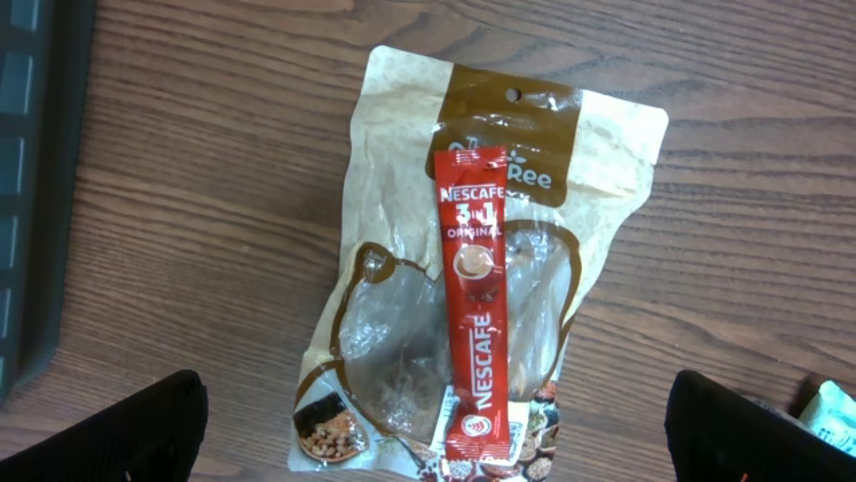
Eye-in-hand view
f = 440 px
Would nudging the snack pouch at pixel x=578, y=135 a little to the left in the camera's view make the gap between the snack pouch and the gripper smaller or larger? smaller
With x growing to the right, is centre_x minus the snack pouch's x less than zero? yes
